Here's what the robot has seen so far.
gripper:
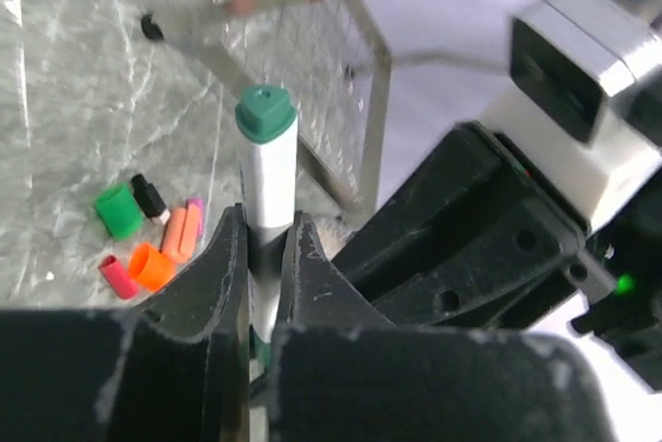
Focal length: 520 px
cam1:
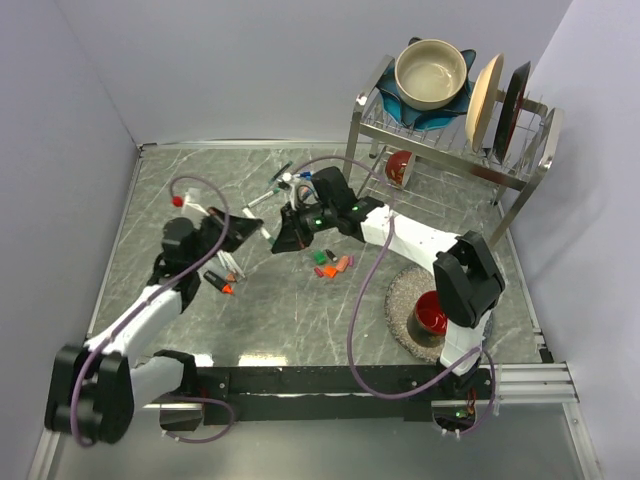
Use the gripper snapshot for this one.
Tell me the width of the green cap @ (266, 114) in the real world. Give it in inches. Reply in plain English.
The real-world width of the green cap @ (266, 114) is close to 0.5 in.
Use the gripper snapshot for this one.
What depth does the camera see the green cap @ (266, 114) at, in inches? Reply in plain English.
The camera is separated from the green cap @ (266, 114) by 3.9 in.
